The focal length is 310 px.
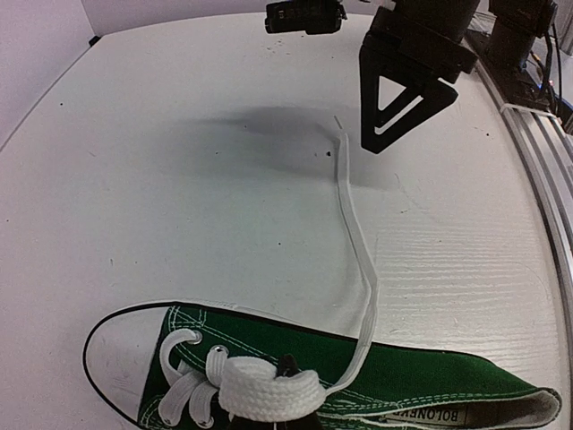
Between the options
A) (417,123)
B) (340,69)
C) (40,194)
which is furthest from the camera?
(340,69)

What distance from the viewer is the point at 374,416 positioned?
113 millimetres

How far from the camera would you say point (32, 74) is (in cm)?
42.0

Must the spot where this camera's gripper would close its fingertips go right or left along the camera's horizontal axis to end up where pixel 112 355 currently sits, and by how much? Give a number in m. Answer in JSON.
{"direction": "left", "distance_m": 0.093}

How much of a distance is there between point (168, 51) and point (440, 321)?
49.4 centimetres

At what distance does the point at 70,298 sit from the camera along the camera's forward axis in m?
0.20

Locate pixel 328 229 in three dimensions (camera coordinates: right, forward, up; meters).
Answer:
(0.037, 0.223, -0.015)

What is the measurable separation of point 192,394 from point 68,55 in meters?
0.71

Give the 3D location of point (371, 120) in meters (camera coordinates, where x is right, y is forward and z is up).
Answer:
(0.065, 0.203, 0.063)

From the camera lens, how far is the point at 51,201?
26.7 cm

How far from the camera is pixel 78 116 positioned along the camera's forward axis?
34.8 centimetres

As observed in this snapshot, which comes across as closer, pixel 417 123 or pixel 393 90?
pixel 417 123

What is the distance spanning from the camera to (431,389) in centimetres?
11.5

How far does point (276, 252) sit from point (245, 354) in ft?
0.28

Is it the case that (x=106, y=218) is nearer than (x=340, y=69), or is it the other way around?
(x=106, y=218)

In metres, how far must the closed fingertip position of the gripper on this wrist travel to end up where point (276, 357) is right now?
0.05

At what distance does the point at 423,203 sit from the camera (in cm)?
22.8

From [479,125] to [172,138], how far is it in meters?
0.33

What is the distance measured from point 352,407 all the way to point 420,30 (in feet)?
0.65

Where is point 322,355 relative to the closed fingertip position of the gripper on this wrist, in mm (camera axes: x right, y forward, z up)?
(22, 50, -23)

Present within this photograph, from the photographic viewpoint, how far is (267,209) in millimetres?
237

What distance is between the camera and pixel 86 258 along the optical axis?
0.23 m

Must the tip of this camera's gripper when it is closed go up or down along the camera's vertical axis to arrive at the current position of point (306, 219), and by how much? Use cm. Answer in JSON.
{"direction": "up", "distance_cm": 4.4}

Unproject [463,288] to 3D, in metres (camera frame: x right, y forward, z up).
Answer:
(0.132, 0.186, -0.056)

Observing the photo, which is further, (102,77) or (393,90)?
(102,77)

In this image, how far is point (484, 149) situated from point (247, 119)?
246 millimetres

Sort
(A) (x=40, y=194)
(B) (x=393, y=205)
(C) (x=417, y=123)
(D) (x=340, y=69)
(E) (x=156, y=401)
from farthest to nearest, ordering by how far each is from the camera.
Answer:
1. (D) (x=340, y=69)
2. (A) (x=40, y=194)
3. (B) (x=393, y=205)
4. (C) (x=417, y=123)
5. (E) (x=156, y=401)
